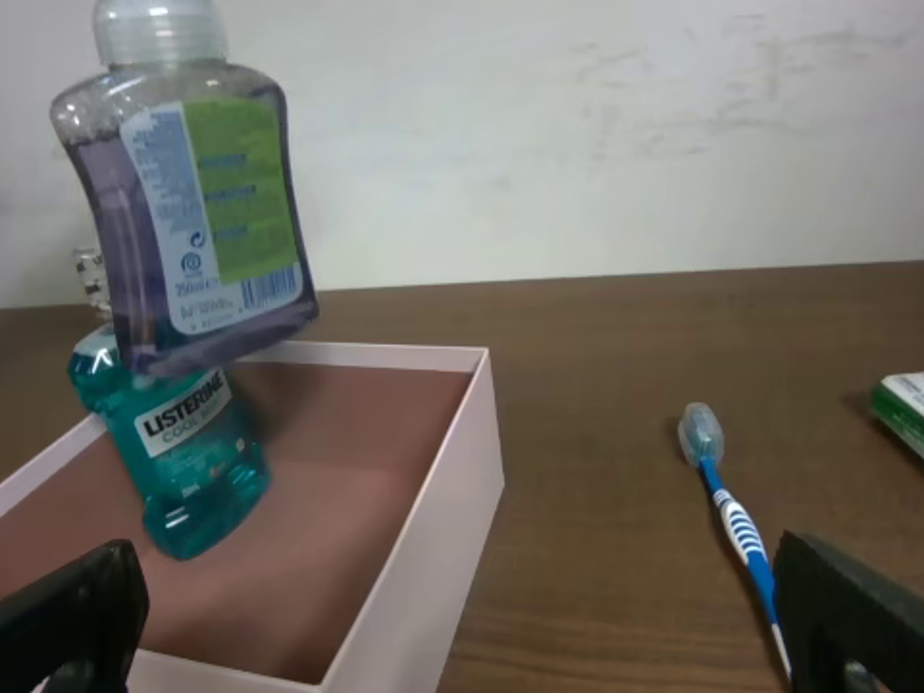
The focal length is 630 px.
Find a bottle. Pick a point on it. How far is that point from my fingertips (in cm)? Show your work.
Where the fingertips would meet: pixel (441, 573), depth ≈ 9.5 cm
Bottle: pixel (168, 124), depth ≈ 21.0 cm
Ahead = object depth - fingertip depth = 21.0 - 9.5 = 11.5 cm
Right of the fingertips ≈ -9.2 cm
Down from the fingertips ≈ -10.9 cm
Total distance = √(ahead² + right² + down²) = √(11.5² + (-9.2)² + (-10.9)²) = 18.3 cm
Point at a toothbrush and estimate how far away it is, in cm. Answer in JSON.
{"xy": [699, 424], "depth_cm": 35.8}
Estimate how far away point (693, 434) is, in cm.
35.9
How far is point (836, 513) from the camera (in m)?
0.315
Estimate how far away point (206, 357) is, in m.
0.239
